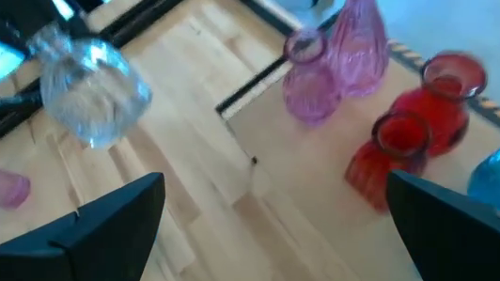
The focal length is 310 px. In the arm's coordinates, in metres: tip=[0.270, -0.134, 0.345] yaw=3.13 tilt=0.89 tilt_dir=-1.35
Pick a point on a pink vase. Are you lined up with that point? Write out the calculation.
Pink vase: pixel (359, 40)
Spot straight below the gripper: (327, 265)
Offset right in the image ~ 0.062 m
Offset up in the image ~ 0.176 m
Image right, in the arm's axes = (cos(yaw), sin(yaw)) = (cos(3.13), sin(3.13)) = (-1.000, 0.012)
Image up, in the arm's axes = (-sin(yaw), cos(yaw)) = (-0.012, -1.000)
Move = offset right * image right + offset up * image up = 0.062 * (-1.000, 0.012) + 0.176 * (-0.012, -1.000) = (-0.064, -0.175) m
New position = tip + move = (0.270, -0.134) + (-0.064, -0.175) = (0.206, -0.309) m
Distance to move = sqrt((-0.064)**2 + (-0.175)**2) = 0.186 m
Lined up (within 0.02 m)? 0.186 >= 0.02, so no
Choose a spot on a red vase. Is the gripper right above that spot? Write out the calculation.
Red vase: pixel (395, 150)
Spot straight below the gripper: (327, 265)
Offset right in the image ~ 0.063 m
Offset up in the image ~ 0.050 m
Image right, in the arm's axes = (cos(yaw), sin(yaw)) = (cos(3.13), sin(3.13)) = (-1.000, 0.012)
Image up, in the arm's axes = (-sin(yaw), cos(yaw)) = (-0.012, -1.000)
Move = offset right * image right + offset up * image up = 0.063 * (-1.000, 0.012) + 0.050 * (-0.012, -1.000) = (-0.064, -0.049) m
New position = tip + move = (0.270, -0.134) + (-0.064, -0.049) = (0.206, -0.183) m
Distance to move = sqrt((-0.064)**2 + (-0.049)**2) = 0.081 m
Lined up (within 0.02 m)? 0.081 >= 0.02, so no
